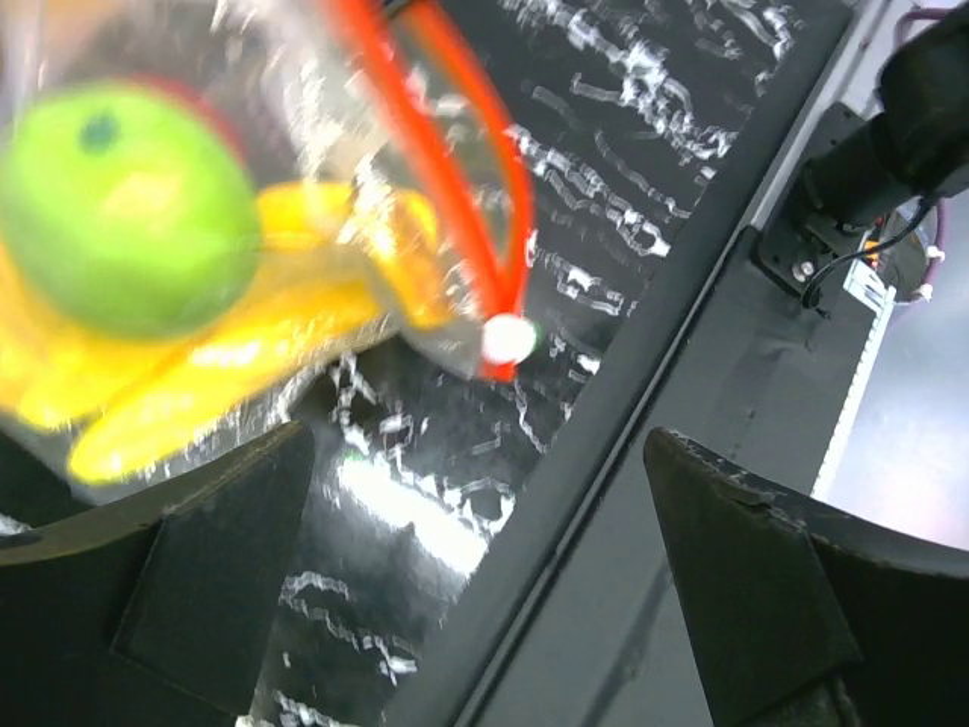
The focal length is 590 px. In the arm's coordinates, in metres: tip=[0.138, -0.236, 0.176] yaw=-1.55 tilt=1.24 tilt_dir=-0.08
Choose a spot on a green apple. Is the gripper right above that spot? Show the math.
Green apple: at (129, 223)
Where the gripper would land: (393, 518)
Offset right in the image: about -0.100 m
Offset up in the image: about 0.064 m
Image right, in the arm's axes = (cos(yaw), sin(yaw)) = (cos(-1.55), sin(-1.55)) = (0.021, -1.000)
Image up, in the arm's axes = (-sin(yaw), cos(yaw)) = (1.000, 0.021)
Move = offset right * image right + offset up * image up = -0.100 * (0.021, -1.000) + 0.064 * (1.000, 0.021) = (0.062, 0.101) m
Target = tip + move = (0.138, -0.236) + (0.062, 0.101) = (0.200, -0.135) m
Length of the move = sqrt(0.062^2 + 0.101^2) = 0.119 m
Lined up (within 0.02 m)? 0.119 >= 0.02, so no
